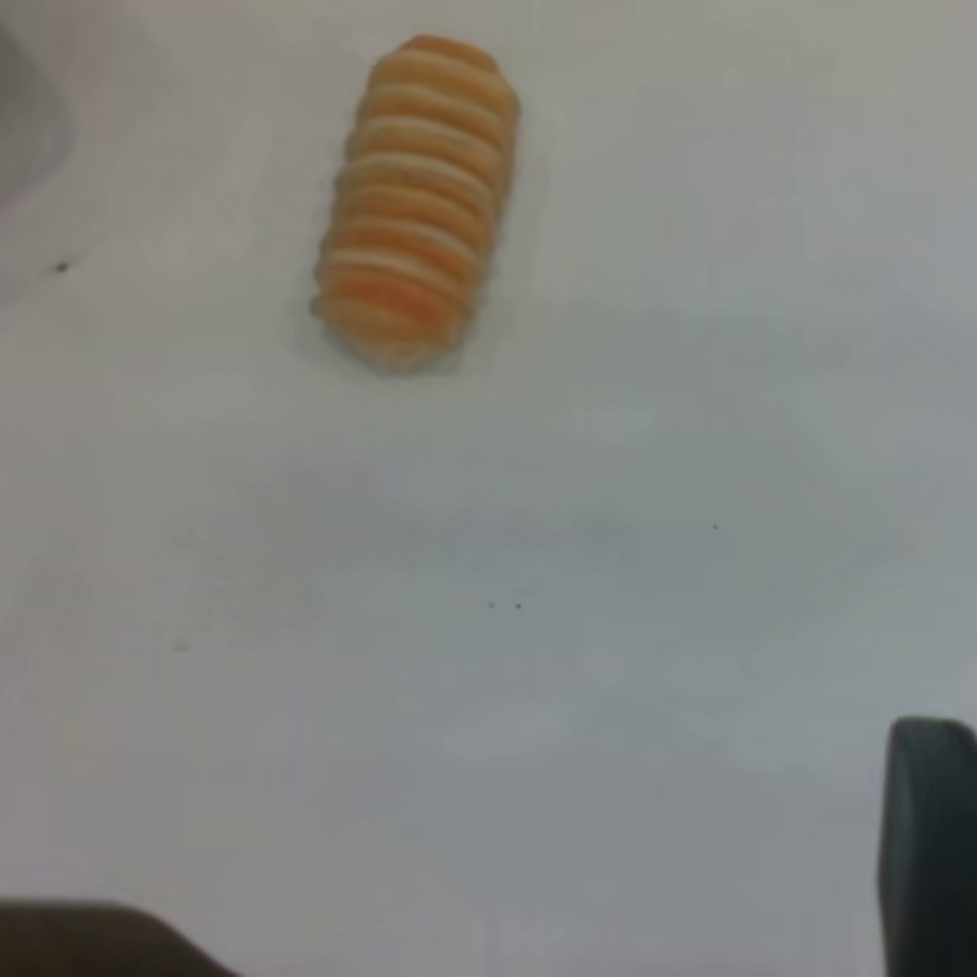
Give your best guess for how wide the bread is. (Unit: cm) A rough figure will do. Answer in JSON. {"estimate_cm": 6}
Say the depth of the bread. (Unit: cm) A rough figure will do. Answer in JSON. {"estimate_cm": 48}
